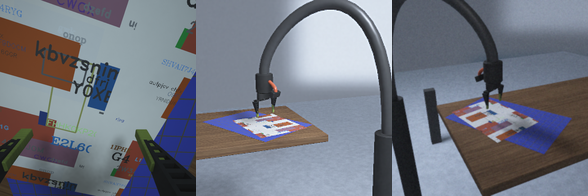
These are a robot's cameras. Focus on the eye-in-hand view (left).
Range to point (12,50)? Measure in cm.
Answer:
It's 12.4 cm away.
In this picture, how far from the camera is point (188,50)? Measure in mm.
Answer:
It's about 122 mm away.
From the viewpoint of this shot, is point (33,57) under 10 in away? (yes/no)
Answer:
yes
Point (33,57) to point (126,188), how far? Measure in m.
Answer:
Close to 0.226 m.
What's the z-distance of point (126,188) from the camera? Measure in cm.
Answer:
About 20.3 cm from the camera.
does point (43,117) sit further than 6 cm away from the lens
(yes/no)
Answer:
yes
